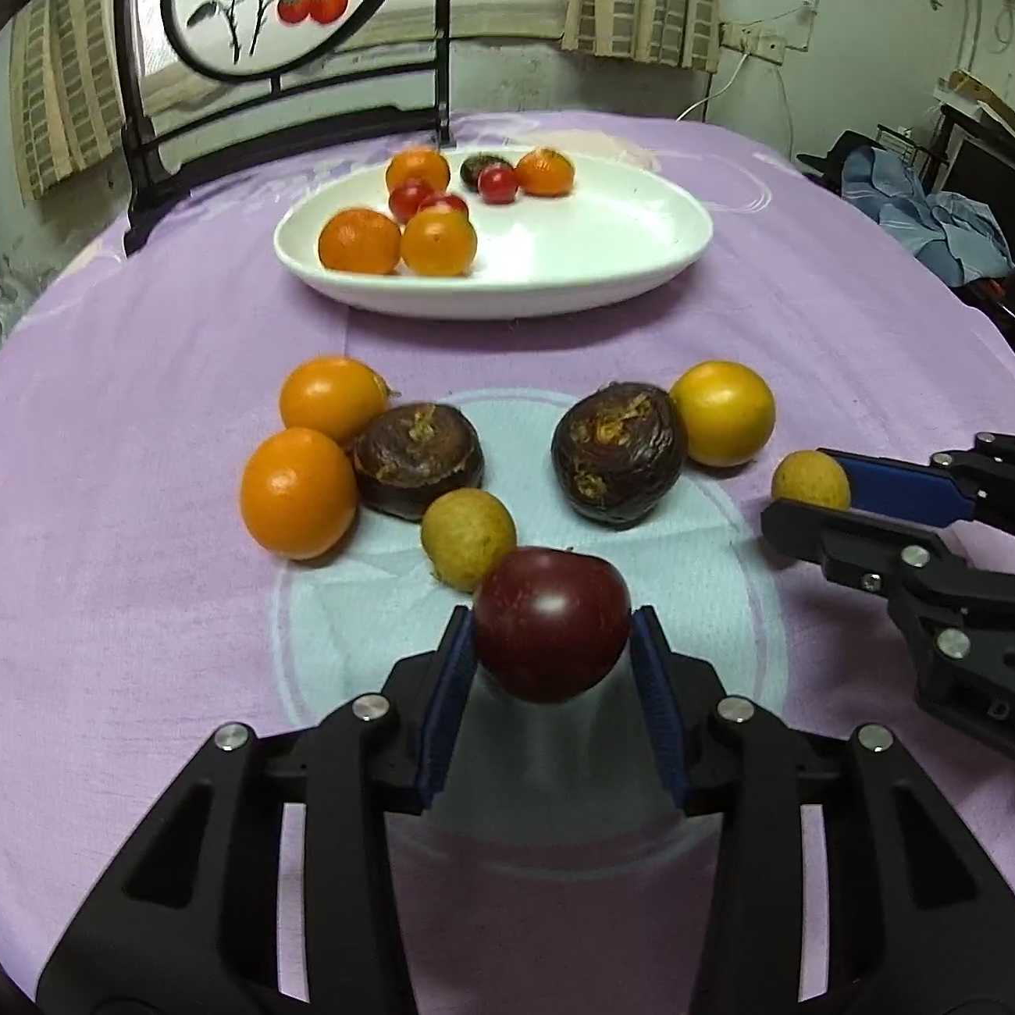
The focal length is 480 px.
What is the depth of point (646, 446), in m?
0.135
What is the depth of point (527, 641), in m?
0.097
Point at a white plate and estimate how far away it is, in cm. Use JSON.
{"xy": [592, 258], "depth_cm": 24.1}
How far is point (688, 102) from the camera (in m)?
0.827
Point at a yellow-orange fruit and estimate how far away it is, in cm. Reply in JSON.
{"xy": [725, 412], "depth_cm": 14.4}
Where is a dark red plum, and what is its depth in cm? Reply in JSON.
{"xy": [550, 619], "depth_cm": 9.7}
